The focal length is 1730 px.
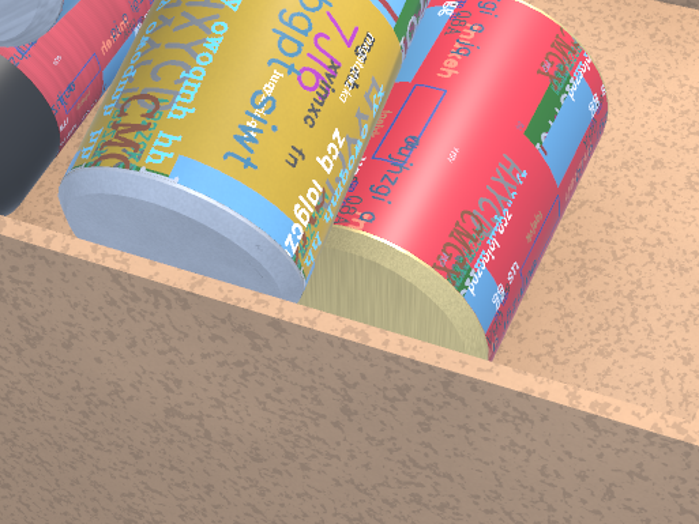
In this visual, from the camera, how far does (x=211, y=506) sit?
382 mm

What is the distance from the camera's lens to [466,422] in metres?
0.315

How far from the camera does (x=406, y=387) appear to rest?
31.4cm

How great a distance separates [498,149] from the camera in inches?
18.90

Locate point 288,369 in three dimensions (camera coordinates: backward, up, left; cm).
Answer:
(-32.7, -2.0, 1.2)

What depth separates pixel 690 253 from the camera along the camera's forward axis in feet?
1.761

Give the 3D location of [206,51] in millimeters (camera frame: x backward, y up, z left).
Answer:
(-417, 51, 34)

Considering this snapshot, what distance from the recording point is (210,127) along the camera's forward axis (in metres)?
0.407

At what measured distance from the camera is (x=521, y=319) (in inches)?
20.67

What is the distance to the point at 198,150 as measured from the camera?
405 millimetres

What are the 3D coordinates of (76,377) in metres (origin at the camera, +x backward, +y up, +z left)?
(-0.364, -0.024, 0.057)

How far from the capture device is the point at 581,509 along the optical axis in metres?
0.320
